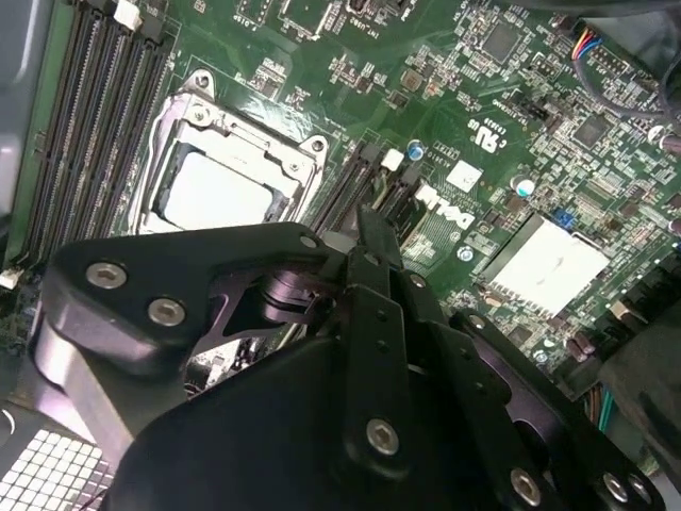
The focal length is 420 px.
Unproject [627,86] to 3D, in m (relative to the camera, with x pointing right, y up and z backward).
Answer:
(0.123, 0.070, -0.177)

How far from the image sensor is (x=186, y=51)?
174 mm

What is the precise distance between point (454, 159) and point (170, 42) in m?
0.132

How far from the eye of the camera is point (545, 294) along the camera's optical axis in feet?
0.715

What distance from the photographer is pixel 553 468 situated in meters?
0.092

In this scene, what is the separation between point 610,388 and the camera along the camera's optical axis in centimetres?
21.3

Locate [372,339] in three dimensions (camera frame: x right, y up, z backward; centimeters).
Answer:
(0.7, -1.8, -8.7)

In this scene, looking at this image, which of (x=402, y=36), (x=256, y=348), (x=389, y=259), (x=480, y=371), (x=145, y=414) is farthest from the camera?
(x=256, y=348)

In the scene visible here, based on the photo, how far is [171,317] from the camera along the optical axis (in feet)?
0.236

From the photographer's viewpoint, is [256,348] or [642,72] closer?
[642,72]

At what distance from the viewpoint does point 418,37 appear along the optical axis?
0.558 ft

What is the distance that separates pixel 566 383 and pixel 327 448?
0.227m

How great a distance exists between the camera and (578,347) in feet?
0.788

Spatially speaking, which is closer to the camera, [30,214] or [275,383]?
[275,383]

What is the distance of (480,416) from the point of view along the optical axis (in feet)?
0.259

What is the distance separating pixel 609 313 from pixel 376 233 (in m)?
0.167

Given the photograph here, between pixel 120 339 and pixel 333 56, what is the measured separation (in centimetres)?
14.7

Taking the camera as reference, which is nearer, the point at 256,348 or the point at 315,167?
the point at 315,167

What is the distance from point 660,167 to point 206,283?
213 mm

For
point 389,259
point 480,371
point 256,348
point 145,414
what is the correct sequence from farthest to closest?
1. point 256,348
2. point 389,259
3. point 480,371
4. point 145,414

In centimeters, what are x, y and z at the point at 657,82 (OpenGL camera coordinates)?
(13.4, 7.2, -17.6)

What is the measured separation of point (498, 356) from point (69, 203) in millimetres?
207

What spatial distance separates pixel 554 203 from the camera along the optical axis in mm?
204
